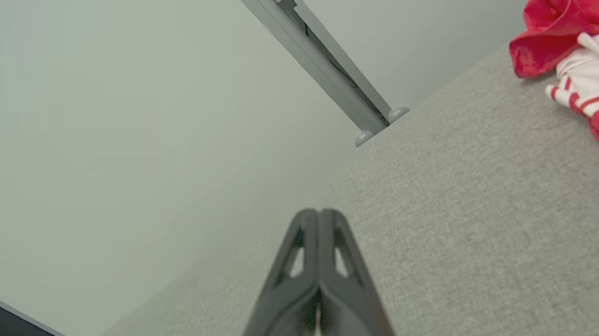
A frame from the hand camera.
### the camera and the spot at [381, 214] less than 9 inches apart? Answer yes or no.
no

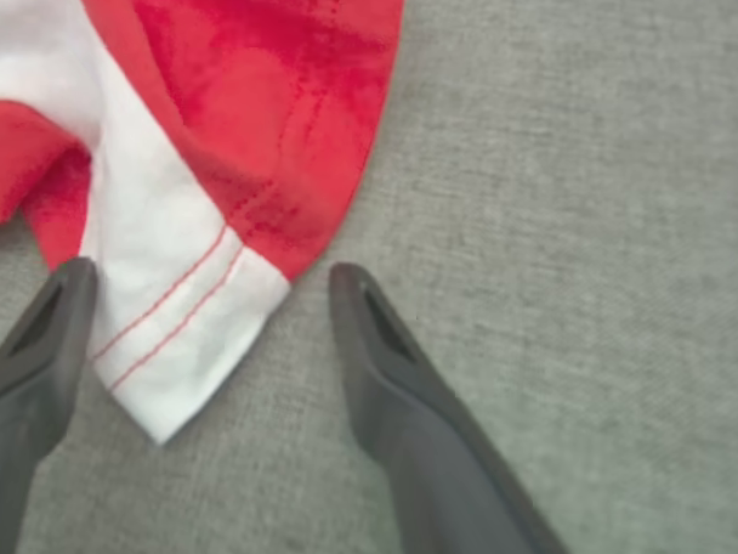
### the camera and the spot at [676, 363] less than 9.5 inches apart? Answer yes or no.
yes

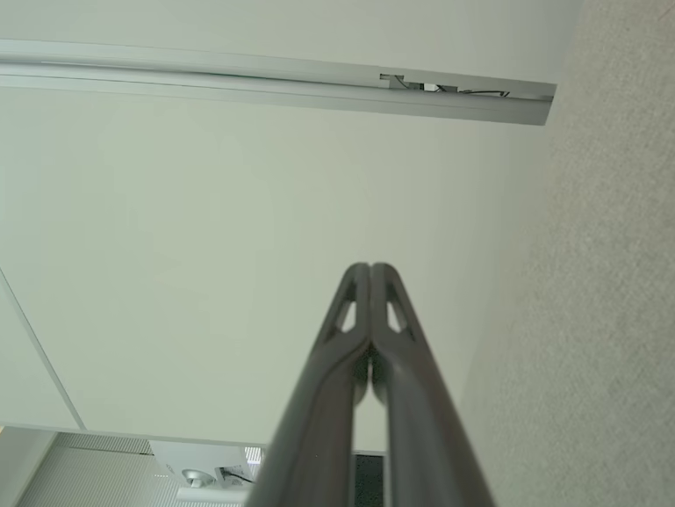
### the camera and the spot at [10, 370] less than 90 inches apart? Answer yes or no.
yes

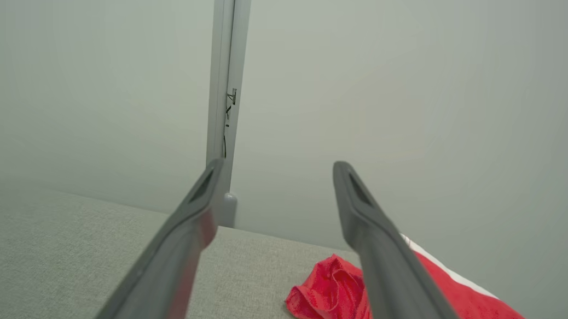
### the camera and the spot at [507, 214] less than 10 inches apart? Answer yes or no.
no

